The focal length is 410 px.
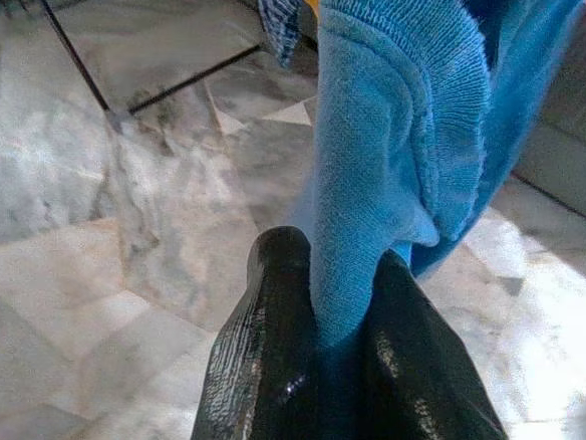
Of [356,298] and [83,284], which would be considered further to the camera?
[83,284]

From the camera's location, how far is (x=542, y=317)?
0.808 m

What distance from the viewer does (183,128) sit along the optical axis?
1075 millimetres

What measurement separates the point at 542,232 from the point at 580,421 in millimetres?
391

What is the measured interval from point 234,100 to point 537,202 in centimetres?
81.6

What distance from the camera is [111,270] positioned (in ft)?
2.756

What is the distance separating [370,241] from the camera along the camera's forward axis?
0.206 ft

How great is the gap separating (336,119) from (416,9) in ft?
0.076

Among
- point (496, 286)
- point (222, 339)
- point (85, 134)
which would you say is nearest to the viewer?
point (222, 339)

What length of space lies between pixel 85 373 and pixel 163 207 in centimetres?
37.0

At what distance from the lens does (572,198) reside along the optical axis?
0.892 meters

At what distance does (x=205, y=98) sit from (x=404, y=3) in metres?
1.150

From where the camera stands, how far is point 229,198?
3.084 ft

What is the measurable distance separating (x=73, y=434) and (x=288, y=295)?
0.797m

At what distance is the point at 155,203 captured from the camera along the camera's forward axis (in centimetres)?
93.4

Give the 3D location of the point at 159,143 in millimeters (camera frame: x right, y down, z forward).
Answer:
(-342, -196, 1043)

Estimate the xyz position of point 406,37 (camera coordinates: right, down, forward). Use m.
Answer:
(0.018, -0.030, 0.066)

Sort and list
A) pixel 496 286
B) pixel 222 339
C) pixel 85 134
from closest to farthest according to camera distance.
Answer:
pixel 222 339 < pixel 496 286 < pixel 85 134

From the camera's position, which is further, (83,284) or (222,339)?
(83,284)

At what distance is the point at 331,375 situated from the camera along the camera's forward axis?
0.064 m

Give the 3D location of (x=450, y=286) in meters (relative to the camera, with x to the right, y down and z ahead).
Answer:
(0.325, 0.139, 0.836)

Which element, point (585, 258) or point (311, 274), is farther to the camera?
point (585, 258)

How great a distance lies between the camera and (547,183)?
2.979ft
